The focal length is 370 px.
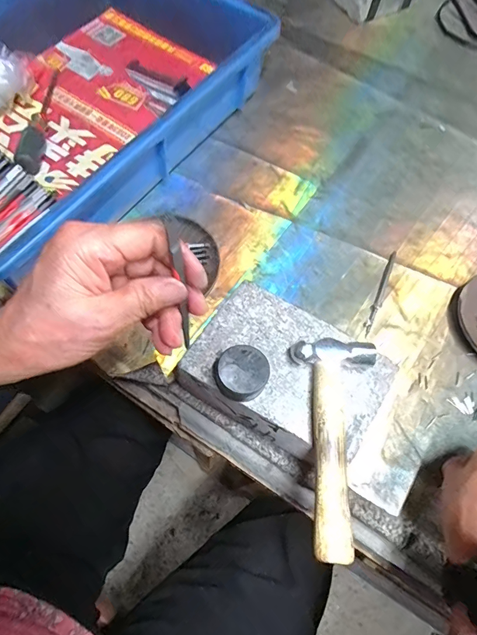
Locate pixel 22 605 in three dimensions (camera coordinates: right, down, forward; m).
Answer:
(-0.158, 0.211, 0.241)

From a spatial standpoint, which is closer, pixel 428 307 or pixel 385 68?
pixel 428 307

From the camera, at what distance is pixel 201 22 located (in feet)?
1.80

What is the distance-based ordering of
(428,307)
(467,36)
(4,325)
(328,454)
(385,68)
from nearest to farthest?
1. (4,325)
2. (328,454)
3. (428,307)
4. (385,68)
5. (467,36)

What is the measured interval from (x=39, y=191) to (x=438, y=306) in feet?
1.41

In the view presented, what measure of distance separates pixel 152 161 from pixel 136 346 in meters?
0.19

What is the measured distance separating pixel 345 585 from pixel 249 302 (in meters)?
0.75

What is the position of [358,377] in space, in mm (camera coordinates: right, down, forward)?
(92, 49, 288)

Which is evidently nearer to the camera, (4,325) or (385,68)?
(4,325)

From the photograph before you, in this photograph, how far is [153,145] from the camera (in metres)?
0.38

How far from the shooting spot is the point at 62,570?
1.066 feet

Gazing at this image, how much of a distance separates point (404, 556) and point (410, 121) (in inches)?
20.07

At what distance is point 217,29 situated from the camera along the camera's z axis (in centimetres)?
54.8

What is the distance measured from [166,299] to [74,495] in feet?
0.84

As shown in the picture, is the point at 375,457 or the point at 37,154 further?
the point at 37,154

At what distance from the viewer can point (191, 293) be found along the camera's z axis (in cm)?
23.6

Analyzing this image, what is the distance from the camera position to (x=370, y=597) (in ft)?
2.30

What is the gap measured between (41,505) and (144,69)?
53.2 cm

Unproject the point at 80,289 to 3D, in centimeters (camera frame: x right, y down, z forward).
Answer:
(-8.4, -1.3, 19.5)

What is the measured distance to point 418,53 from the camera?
1.963 feet

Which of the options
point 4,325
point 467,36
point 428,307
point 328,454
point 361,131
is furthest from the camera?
point 467,36

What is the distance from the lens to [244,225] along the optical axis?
42.2 cm

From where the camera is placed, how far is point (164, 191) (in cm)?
44.1
